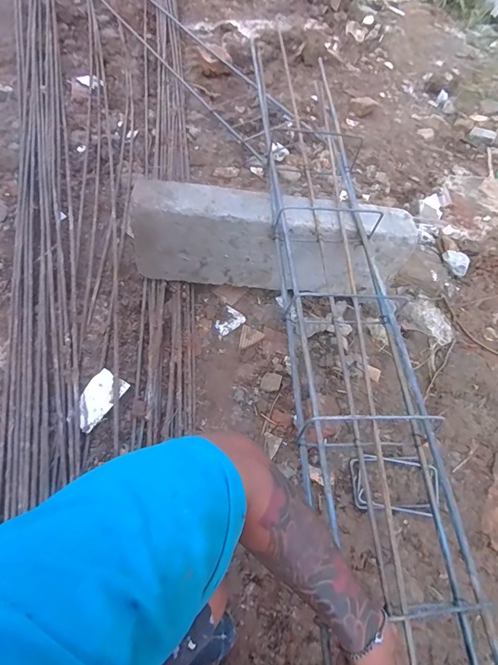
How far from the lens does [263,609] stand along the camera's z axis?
65.3 centimetres

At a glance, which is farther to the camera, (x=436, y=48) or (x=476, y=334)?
(x=436, y=48)

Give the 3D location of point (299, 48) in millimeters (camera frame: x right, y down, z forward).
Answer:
(199, -1122, 1558)

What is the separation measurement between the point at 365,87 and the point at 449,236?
840 millimetres

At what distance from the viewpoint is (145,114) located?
1314 mm

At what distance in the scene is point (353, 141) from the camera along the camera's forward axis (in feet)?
4.520

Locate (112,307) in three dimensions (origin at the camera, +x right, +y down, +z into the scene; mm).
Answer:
(-302, -54, 871)

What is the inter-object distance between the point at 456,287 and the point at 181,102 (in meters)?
1.091

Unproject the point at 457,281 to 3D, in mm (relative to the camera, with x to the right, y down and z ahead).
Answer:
(565, -138, 1066)

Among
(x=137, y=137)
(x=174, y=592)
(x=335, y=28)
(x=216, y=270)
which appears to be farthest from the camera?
(x=335, y=28)

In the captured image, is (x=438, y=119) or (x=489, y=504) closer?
(x=489, y=504)

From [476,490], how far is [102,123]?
1.398 m

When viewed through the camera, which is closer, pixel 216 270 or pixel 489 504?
pixel 489 504

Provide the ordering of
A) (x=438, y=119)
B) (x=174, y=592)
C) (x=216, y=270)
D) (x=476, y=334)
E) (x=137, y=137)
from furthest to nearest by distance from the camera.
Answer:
1. (x=438, y=119)
2. (x=137, y=137)
3. (x=476, y=334)
4. (x=216, y=270)
5. (x=174, y=592)

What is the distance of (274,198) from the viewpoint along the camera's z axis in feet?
2.641

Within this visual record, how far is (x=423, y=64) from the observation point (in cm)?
177.8

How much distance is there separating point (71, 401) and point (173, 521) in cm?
58.3

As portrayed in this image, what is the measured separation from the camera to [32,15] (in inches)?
61.05

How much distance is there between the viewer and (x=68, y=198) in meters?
1.038

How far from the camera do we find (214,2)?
1.867 metres

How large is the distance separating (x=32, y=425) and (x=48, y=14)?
1.737 meters

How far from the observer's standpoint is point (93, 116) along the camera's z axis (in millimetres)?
1257

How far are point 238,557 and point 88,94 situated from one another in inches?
57.06
